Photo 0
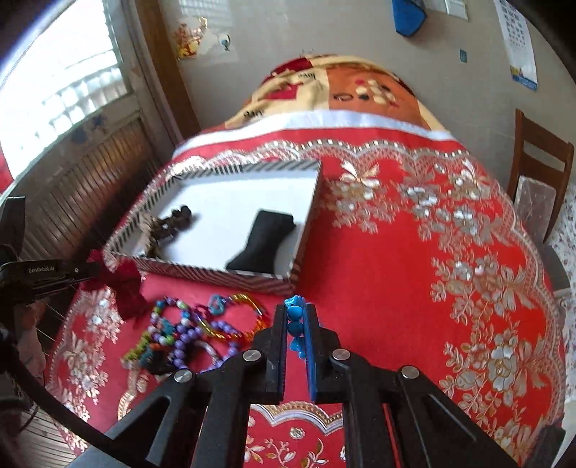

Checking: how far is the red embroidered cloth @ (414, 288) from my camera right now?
20.7 centimeters
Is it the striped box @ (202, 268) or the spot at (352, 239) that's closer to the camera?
the striped box @ (202, 268)
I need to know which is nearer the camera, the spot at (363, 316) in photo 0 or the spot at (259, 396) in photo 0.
the spot at (259, 396) in photo 0
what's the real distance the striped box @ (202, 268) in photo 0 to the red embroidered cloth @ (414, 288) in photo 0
22.9 centimeters
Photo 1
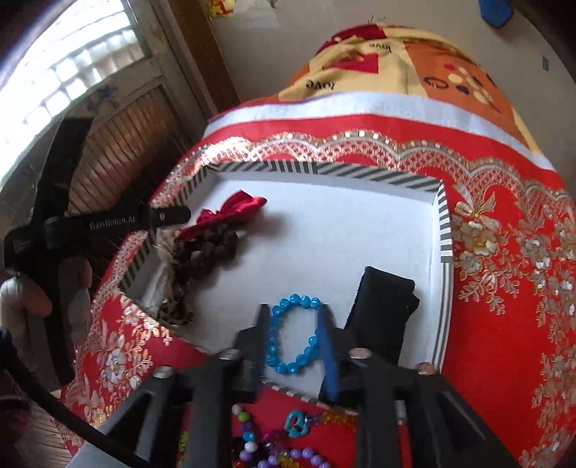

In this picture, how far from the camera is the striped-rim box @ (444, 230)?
16.5 centimeters
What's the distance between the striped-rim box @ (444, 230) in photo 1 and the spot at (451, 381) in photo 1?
13.2 centimeters
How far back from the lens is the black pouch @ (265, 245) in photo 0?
24.0 centimeters
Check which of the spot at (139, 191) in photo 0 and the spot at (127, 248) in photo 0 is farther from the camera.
the spot at (139, 191) in photo 0
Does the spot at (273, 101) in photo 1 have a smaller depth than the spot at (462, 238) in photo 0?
no
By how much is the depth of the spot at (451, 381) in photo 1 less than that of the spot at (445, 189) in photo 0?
17.2 centimeters
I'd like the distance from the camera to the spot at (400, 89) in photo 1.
24.2 centimeters
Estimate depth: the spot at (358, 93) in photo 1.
26.9 centimeters
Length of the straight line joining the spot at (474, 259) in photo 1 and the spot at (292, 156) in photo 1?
26.1 centimeters
